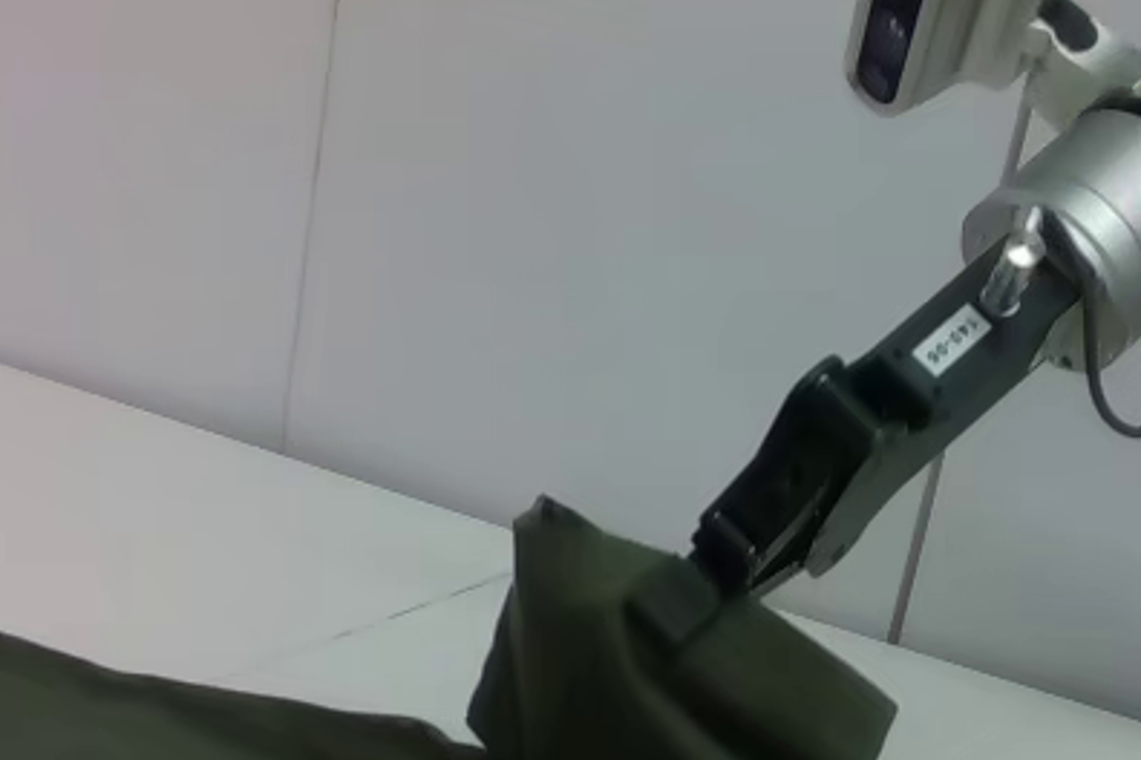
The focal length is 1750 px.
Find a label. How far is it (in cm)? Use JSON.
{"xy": [969, 326], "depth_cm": 46.6}
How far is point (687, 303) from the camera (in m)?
0.890
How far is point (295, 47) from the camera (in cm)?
94.7
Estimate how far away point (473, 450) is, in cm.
95.7
